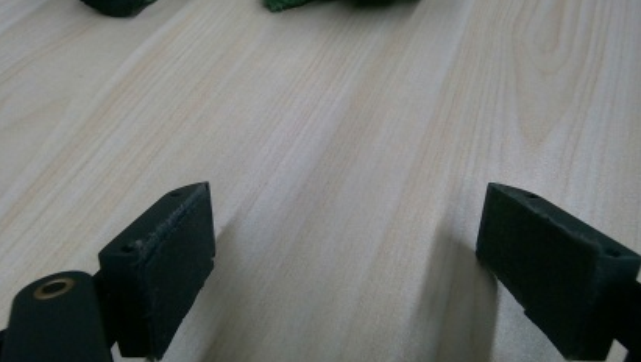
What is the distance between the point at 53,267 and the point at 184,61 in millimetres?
89

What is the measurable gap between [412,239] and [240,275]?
2.07 inches

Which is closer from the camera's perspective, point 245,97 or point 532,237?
point 532,237

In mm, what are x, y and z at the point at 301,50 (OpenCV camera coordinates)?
(-8, -55, 143)

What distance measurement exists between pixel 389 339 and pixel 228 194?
65 millimetres

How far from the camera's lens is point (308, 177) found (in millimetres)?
114

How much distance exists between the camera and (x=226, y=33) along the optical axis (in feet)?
0.485

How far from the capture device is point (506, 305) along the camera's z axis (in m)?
0.095

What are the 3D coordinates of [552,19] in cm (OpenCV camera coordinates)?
(10.7, -7.5, 15.6)

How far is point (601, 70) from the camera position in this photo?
5.53 inches

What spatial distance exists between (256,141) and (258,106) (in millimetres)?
16

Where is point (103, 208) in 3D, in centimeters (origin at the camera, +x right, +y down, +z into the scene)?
(-7.0, 0.9, 10.7)

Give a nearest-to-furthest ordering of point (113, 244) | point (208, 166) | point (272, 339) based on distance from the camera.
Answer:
1. point (113, 244)
2. point (272, 339)
3. point (208, 166)

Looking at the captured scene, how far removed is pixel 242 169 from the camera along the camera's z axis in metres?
0.115

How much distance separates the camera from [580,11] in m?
0.159

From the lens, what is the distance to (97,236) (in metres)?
0.103

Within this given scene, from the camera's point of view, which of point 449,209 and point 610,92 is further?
point 610,92

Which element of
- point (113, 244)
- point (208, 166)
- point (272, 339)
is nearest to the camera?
point (113, 244)

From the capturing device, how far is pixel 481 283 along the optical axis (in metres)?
0.098

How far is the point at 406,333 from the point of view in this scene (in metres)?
0.092

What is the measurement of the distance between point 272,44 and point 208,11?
0.038 meters
